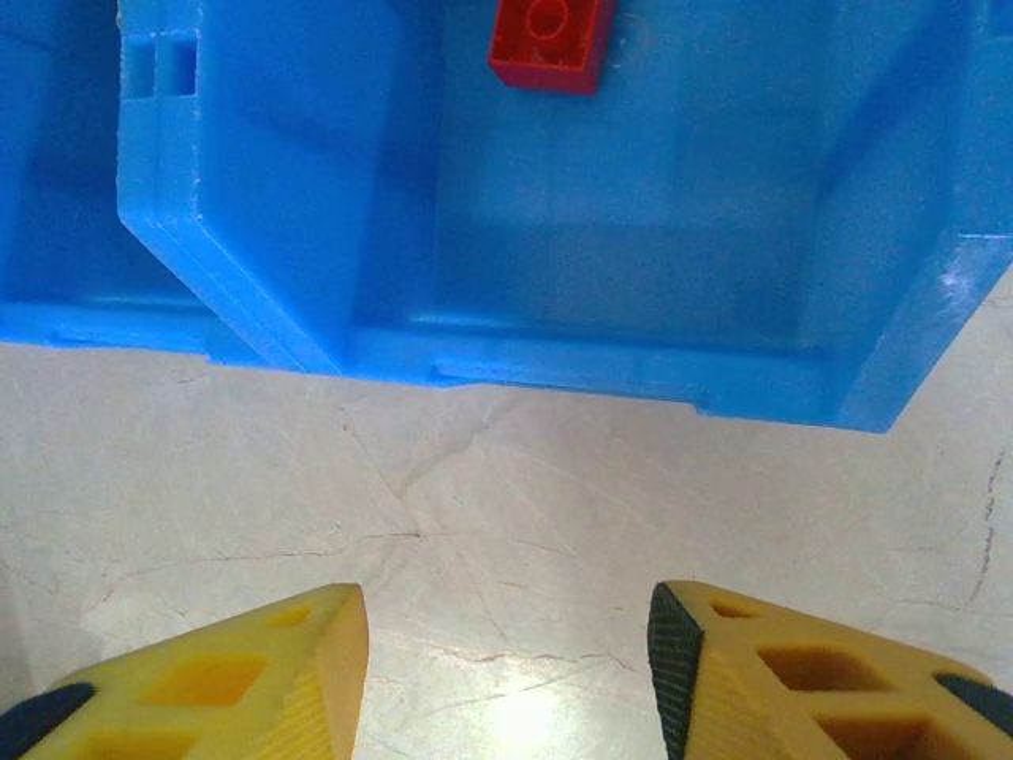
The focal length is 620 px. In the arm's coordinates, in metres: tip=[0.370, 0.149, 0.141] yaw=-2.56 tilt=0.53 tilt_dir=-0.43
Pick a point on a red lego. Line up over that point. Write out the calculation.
Red lego: at (550, 40)
Going straight down, the gripper lands at: (619, 476)
Gap right in the picture ≈ -0.015 m
Gap up in the picture ≈ 0.138 m
Picture right, in the arm's axes = (cos(yaw), sin(yaw)) = (cos(-2.56), sin(-2.56)) = (-0.836, -0.549)
Picture up, in the arm's axes = (-sin(yaw), cos(yaw)) = (0.549, -0.836)
Move = gap right * picture right + gap up * picture up = -0.015 * (-0.836, -0.549) + 0.138 * (0.549, -0.836) = (0.088, -0.107) m
Goal = tip + move = (0.370, 0.149) + (0.088, -0.107) = (0.458, 0.042) m
Distance to move = sqrt(0.088^2 + (-0.107)^2) = 0.139 m
Lined up already (within 0.02 m)? 0.139 >= 0.02, so no
